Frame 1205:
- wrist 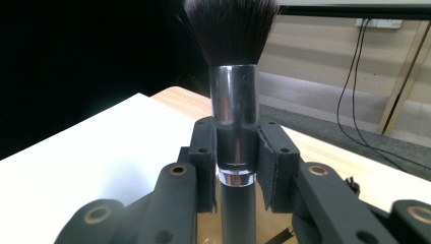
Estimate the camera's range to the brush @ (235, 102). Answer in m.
0.078 m
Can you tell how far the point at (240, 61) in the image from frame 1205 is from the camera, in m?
0.076 m
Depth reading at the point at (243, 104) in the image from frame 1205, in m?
0.078 m
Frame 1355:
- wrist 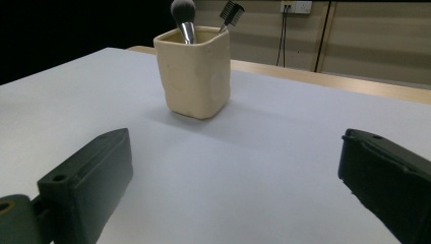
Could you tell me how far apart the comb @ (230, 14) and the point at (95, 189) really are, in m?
0.271 m
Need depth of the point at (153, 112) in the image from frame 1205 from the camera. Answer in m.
0.456 m
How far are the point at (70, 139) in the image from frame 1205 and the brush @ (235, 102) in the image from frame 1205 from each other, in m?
0.440 m
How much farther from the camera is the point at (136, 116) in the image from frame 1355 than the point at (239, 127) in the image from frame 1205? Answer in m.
0.255 m
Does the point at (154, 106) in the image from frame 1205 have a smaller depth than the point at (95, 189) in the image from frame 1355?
Nope
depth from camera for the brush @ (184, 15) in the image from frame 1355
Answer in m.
0.304 m
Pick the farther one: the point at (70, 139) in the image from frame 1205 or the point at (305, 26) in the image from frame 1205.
The point at (305, 26) in the image from frame 1205
